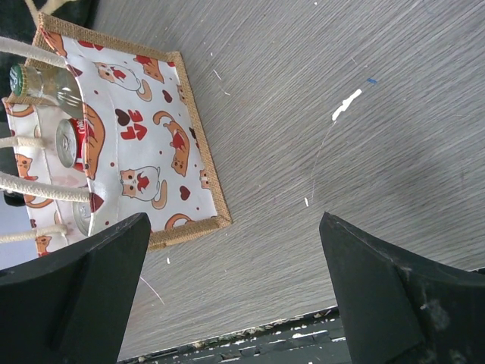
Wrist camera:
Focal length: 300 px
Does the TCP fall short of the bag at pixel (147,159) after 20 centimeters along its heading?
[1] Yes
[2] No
[2]
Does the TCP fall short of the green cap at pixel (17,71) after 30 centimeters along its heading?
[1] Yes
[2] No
[2]
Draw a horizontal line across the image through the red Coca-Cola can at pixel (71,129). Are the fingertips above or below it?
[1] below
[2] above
[1]
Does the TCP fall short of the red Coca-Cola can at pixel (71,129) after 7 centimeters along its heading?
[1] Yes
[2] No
[1]
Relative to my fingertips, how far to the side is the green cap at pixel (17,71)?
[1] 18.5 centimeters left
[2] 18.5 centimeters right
[1]
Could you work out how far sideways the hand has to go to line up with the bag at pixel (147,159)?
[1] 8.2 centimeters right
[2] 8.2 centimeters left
[2]
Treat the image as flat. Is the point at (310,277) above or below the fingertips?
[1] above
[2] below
[2]
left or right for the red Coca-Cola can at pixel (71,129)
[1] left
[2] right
[1]
